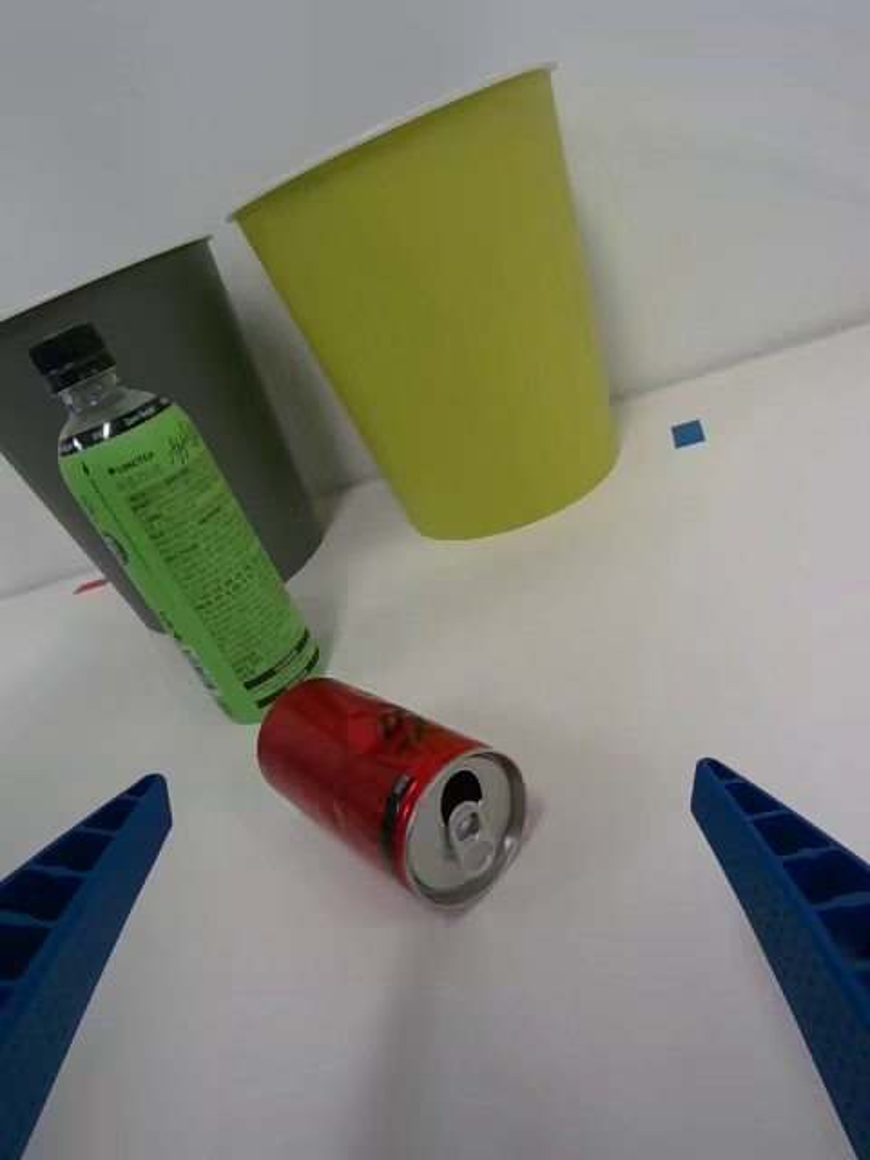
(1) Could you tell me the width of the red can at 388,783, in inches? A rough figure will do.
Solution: 2 inches, roughly.
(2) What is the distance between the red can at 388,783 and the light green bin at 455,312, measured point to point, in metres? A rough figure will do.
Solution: Best guess: 0.26 metres.
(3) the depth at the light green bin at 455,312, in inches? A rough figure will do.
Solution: Somewhere near 15 inches.
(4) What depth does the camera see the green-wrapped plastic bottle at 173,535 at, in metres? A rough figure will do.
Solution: Somewhere near 0.33 metres.
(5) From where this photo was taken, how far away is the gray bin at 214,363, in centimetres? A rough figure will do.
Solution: 46 centimetres or so.
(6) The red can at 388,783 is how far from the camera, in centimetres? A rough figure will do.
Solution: The camera is 23 centimetres from the red can at 388,783.
